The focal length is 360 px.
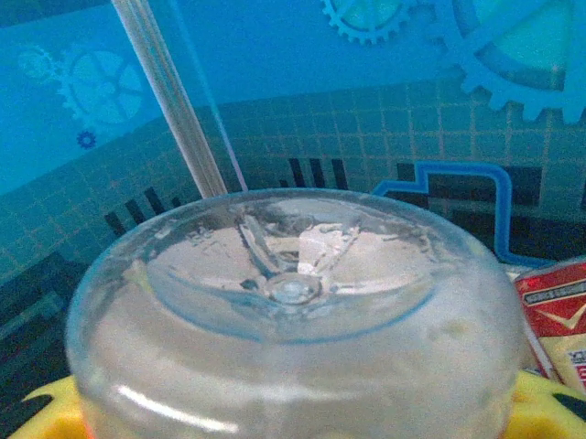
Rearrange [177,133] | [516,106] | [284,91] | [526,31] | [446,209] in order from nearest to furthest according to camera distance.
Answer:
[526,31], [516,106], [446,209], [284,91], [177,133]

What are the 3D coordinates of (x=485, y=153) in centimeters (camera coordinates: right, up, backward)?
(23.2, 8.5, -43.1)

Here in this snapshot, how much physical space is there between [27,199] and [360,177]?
1.653ft

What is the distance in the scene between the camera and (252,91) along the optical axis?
1.919ft

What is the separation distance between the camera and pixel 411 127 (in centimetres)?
46.7

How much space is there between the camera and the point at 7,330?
0.530 metres

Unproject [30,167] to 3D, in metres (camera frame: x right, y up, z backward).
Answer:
(-0.393, 0.083, -0.528)

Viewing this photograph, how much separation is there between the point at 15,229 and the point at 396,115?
0.568 meters

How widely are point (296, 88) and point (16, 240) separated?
0.473 meters

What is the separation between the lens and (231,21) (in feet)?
1.740

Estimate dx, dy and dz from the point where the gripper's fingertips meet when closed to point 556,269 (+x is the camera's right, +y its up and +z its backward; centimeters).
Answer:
(15.3, 0.7, -11.6)

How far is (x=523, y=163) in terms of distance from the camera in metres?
0.413

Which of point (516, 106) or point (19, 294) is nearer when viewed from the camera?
point (516, 106)

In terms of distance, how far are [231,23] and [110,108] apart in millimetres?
254

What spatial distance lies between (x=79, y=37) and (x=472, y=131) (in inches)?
23.45

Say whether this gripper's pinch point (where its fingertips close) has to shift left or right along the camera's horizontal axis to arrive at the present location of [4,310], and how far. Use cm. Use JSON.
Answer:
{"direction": "left", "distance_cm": 43.0}

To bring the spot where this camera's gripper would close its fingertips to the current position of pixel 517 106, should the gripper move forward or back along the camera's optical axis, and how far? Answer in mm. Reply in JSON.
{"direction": "forward", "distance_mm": 291}

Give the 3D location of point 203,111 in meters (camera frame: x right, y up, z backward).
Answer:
(-0.172, 0.214, -0.681)

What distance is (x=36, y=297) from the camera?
0.555 meters

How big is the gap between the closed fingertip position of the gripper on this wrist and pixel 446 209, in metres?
0.467

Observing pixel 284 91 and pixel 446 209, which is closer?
pixel 446 209

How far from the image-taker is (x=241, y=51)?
0.552 m

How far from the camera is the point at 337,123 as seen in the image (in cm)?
52.7

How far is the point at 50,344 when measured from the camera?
578 mm

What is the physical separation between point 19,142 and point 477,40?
0.612 meters

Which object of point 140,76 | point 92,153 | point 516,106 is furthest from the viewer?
point 140,76
